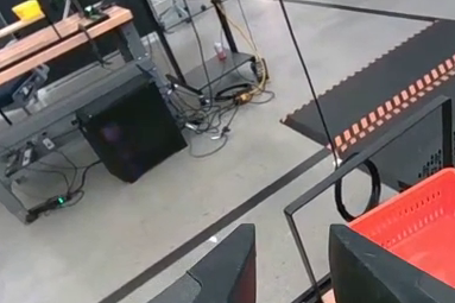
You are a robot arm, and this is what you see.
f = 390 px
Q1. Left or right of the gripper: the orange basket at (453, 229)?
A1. Right

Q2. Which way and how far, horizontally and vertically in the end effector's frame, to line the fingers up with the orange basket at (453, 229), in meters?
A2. Right by 0.190 m / down by 0.132 m

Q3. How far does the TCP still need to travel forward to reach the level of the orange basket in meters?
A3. Around 0.254 m

